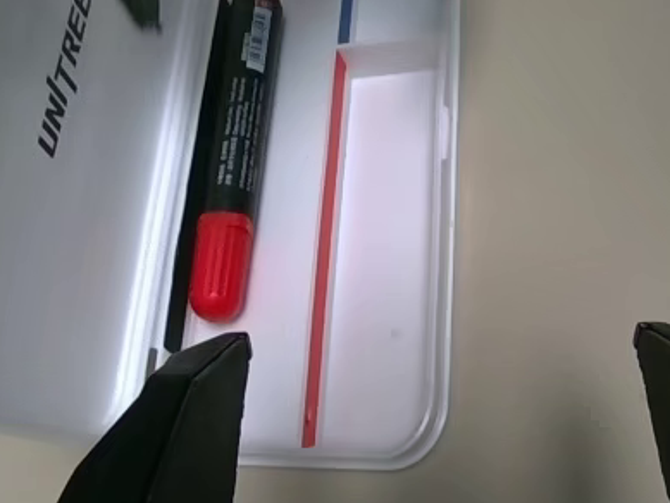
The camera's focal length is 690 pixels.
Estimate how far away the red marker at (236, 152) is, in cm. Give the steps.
Real size ≈ 1.6 cm
Edges: (213, 149), (264, 156)
Size in pixels = √((264 - 213)² + (156 - 149)²) = 51 px
Depth = focal length · real size / size in pixels = 690 · 1.6 / 51 = 21.6 cm
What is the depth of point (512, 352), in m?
0.196
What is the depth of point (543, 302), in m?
0.199
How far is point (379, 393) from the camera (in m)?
0.199
